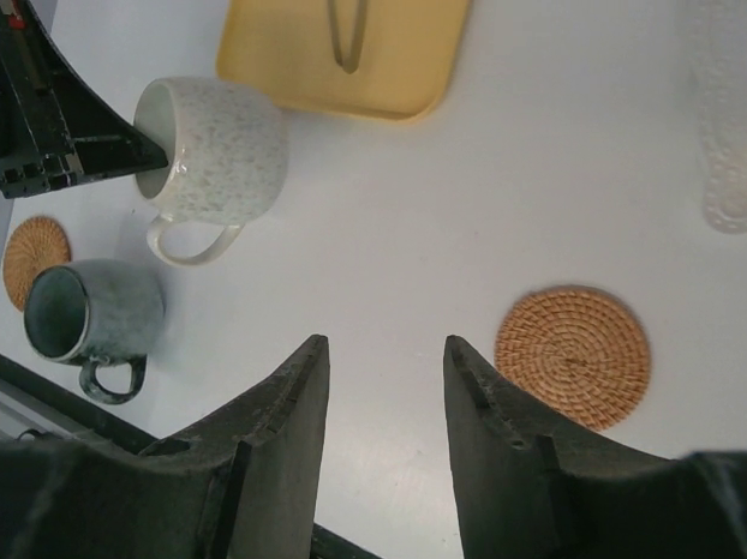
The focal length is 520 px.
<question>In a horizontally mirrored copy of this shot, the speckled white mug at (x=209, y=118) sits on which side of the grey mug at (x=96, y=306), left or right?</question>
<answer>left</answer>
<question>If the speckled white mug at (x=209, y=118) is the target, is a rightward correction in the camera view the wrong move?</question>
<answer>yes</answer>
